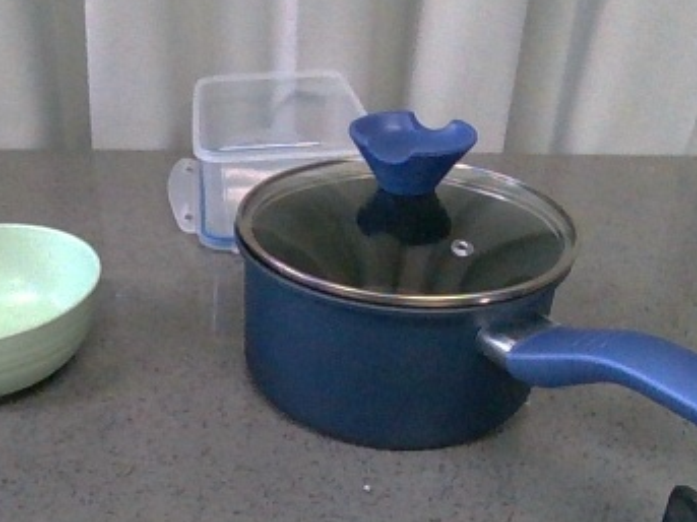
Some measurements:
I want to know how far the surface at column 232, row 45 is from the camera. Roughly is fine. roughly 0.74 m
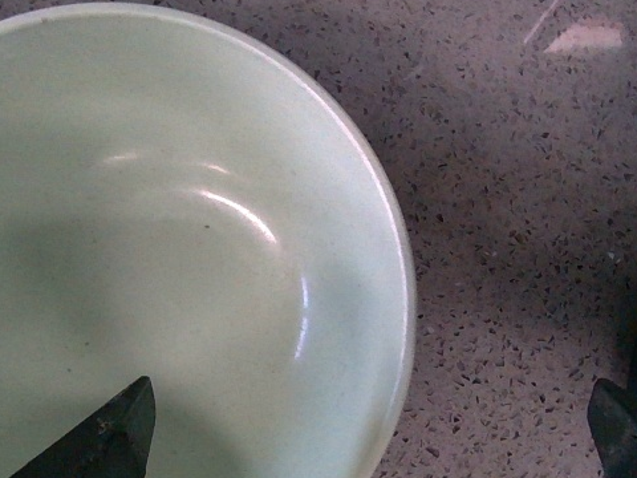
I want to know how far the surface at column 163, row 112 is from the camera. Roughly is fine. roughly 0.14 m
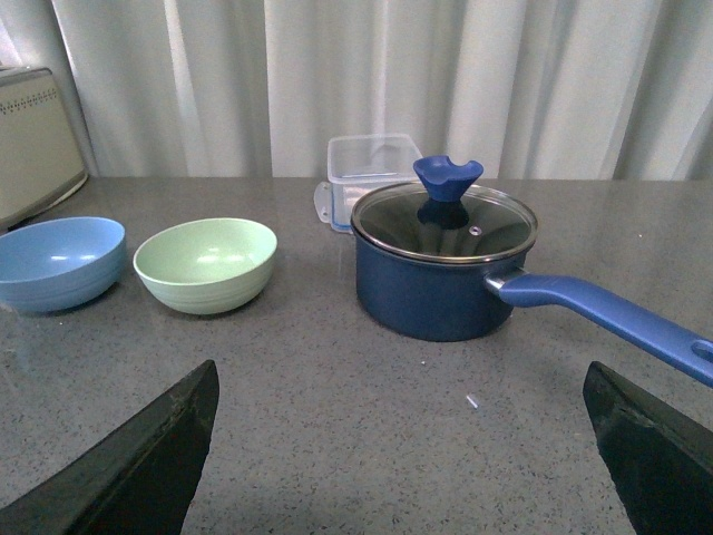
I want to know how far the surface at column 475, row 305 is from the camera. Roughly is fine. roughly 0.38 m
